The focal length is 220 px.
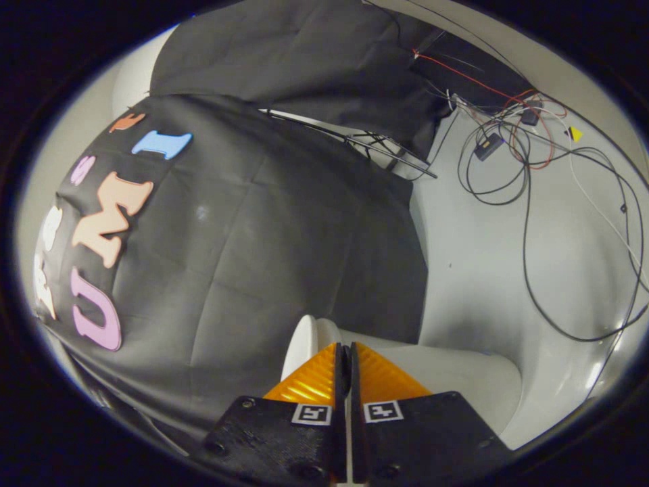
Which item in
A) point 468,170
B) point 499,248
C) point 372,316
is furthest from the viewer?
point 372,316

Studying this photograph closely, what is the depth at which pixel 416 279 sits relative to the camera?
0.517m

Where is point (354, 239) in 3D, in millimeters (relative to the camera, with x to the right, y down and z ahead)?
(75, -13, 540)

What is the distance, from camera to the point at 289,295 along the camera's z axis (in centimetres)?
48.9

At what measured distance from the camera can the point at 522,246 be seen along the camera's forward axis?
0.204m

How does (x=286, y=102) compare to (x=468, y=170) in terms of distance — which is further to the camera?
(x=286, y=102)

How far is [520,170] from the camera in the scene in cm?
22.0

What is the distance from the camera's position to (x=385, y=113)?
0.547 m

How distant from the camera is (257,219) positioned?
517 millimetres

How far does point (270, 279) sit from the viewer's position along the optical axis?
0.492m

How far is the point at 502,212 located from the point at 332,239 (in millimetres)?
382

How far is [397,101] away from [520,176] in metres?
0.477

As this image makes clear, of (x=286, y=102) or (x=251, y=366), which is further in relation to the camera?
(x=286, y=102)

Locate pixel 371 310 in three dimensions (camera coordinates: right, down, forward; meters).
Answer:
(0.110, 0.184, 0.493)

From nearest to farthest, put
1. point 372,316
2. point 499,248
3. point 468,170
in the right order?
point 499,248, point 468,170, point 372,316

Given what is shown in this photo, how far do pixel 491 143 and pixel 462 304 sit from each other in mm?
369

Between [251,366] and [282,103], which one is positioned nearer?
[251,366]

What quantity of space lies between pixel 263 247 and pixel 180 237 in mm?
250

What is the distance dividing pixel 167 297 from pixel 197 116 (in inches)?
28.24

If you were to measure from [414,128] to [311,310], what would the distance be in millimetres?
682

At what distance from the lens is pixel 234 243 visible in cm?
50.0

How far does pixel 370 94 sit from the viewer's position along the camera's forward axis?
1.633 feet

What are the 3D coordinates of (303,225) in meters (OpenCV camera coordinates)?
(-0.052, -0.050, 0.528)
